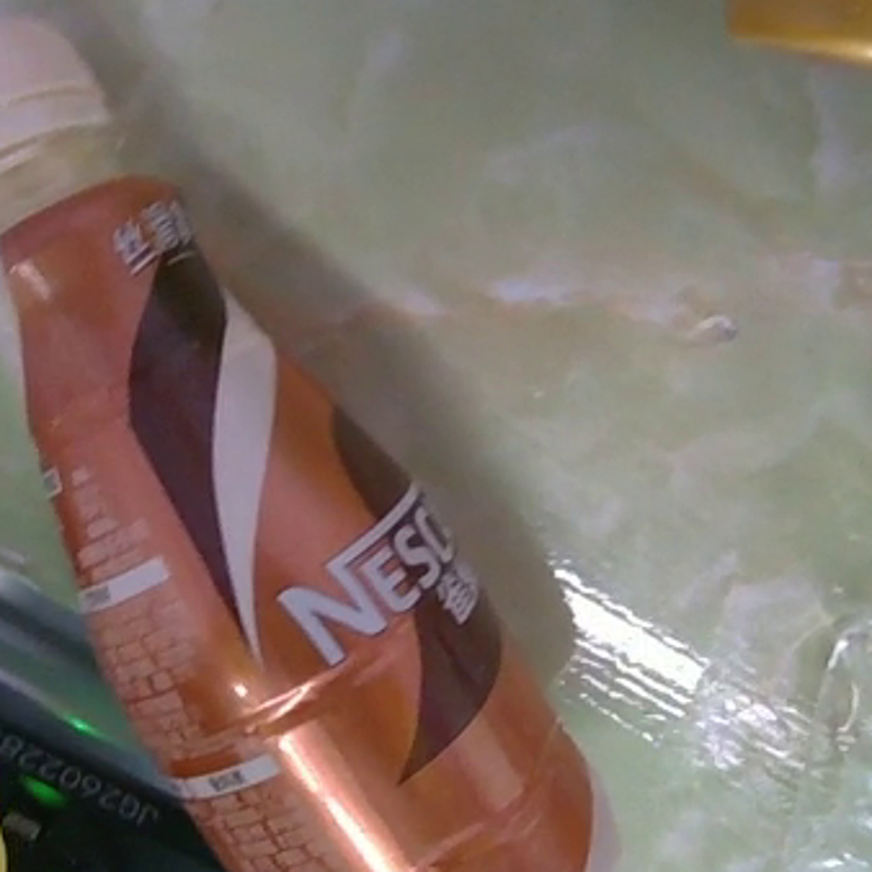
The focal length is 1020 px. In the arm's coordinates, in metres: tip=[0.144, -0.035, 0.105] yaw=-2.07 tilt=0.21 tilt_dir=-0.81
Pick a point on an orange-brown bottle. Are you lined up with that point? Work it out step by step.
Orange-brown bottle: pixel (295, 607)
Where the gripper would land: (470, 452)
Error right in the picture ≈ -0.025 m
Error up in the picture ≈ -0.006 m
Picture right, in the arm's axes = (cos(yaw), sin(yaw)) = (cos(-2.07), sin(-2.07)) = (-0.479, -0.878)
Picture up, in the arm's axes = (-sin(yaw), cos(yaw)) = (0.878, -0.479)
Move = error right × picture right + error up × picture up = -0.025 × (-0.479, -0.878) + (-0.006) × (0.878, -0.479) = (0.007, 0.025) m
New position = tip + move = (0.144, -0.035) + (0.007, 0.025) = (0.151, -0.010) m
Length of the move = √(0.007² + 0.025²) = 0.026 m
Lined up (within 0.02 m)? 0.026 ≥ 0.02, so no
